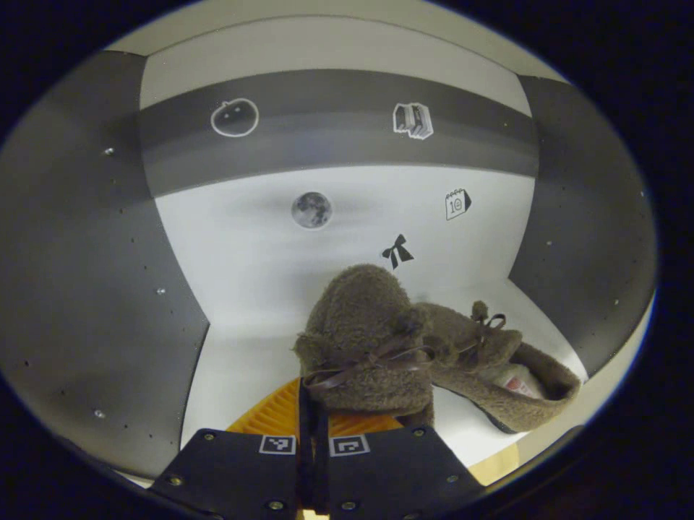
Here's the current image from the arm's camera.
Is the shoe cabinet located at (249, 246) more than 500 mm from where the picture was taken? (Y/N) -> N.
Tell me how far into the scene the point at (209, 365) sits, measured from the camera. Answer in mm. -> Approx. 221 mm.
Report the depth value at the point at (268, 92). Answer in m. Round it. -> Approx. 0.14 m.
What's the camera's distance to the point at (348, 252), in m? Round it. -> Approx. 0.26 m.
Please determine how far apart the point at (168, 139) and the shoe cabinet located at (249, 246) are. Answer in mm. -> Approx. 157 mm.
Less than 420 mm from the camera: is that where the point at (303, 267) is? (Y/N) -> Y.
